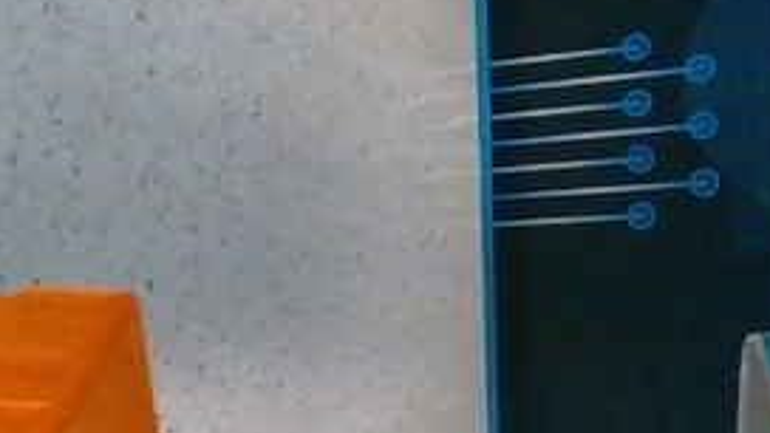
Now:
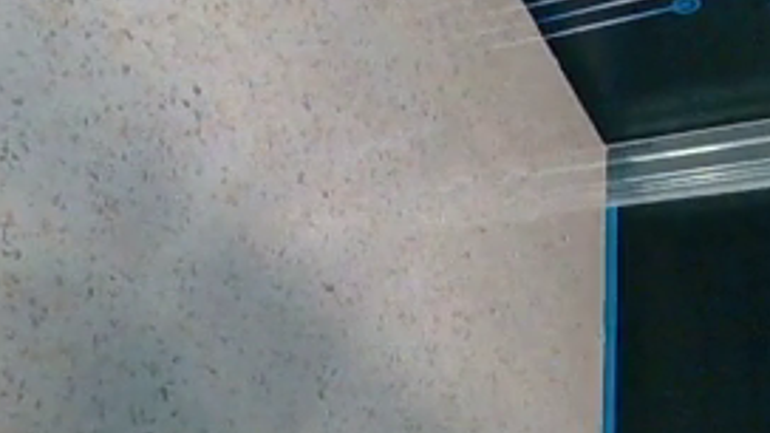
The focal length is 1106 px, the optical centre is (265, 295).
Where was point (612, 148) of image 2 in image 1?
out of view
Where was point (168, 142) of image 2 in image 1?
out of view
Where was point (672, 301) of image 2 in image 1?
out of view
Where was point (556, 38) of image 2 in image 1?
out of view
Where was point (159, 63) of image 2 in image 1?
out of view
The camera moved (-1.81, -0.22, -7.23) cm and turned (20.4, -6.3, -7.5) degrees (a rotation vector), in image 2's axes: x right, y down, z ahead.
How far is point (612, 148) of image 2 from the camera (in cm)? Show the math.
Match in image 1: out of view, so can't triangulate
Estimated depth ~ 88.3 cm
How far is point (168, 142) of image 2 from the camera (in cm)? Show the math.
Match in image 1: out of view, so can't triangulate
Estimated depth ~ 36.1 cm
